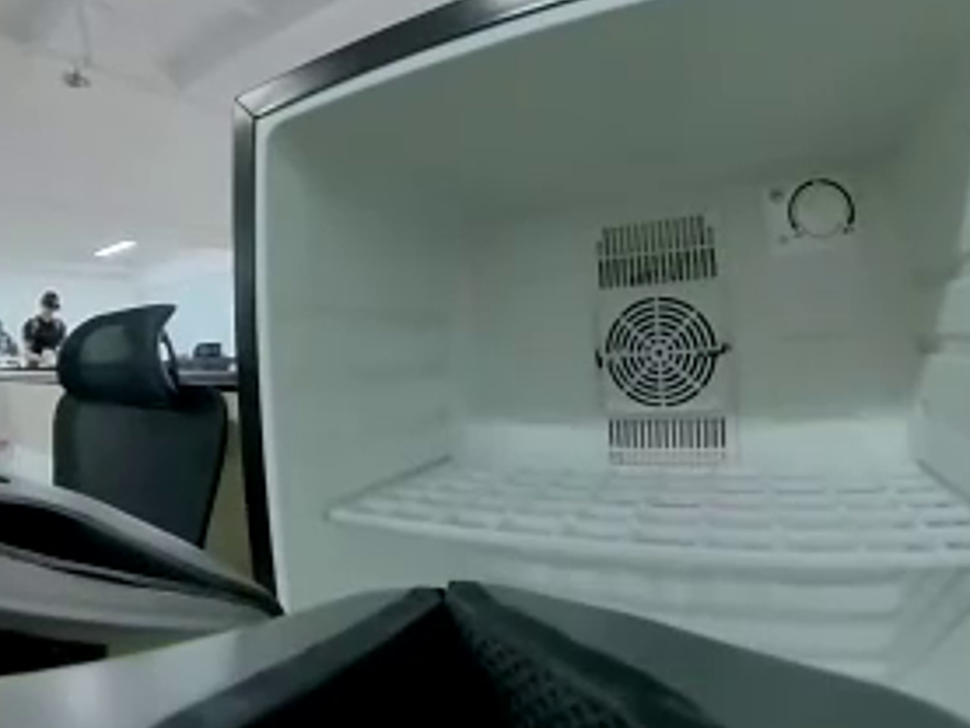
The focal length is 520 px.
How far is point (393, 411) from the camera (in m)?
0.380
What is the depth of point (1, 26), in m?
2.808
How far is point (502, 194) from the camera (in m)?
0.408
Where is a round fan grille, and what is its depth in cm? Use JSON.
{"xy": [663, 348], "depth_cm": 37.5}
